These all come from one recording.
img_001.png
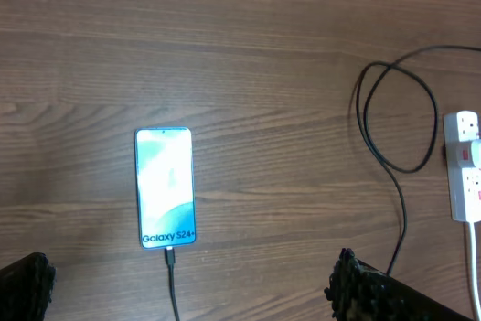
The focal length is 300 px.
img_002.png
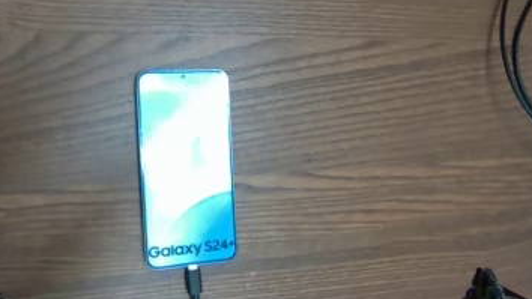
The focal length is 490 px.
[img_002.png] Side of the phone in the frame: left.
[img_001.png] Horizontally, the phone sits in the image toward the left.
